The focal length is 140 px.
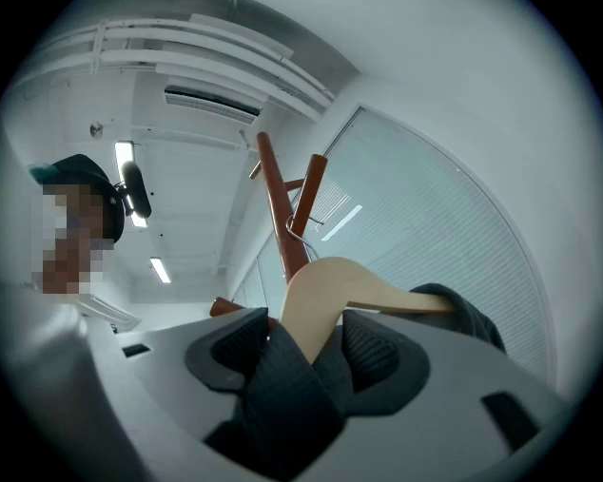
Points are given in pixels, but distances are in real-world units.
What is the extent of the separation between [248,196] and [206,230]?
936 mm

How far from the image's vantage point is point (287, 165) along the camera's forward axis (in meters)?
1.218

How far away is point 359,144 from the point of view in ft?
2.223

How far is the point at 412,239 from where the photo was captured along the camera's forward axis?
507 mm

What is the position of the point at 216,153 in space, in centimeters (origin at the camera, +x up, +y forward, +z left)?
(95.8, 129.3, 93.5)

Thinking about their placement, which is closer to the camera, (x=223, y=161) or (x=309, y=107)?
(x=309, y=107)

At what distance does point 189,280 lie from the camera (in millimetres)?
2804

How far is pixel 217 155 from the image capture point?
1.314 meters

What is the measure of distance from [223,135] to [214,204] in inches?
37.08

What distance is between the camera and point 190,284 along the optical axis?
2.805 m

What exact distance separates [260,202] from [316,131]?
1008 mm

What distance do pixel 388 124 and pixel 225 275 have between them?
373.3 centimetres

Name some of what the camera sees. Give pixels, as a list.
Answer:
- garment [283, 398]
- hanger [330, 284]

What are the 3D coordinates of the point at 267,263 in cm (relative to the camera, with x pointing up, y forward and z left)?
(-24.2, 148.8, 35.7)

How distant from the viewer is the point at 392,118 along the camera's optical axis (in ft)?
1.683

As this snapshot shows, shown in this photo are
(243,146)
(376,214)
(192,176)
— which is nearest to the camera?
(376,214)

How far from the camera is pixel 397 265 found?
55.2 cm

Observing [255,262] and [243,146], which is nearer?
[243,146]
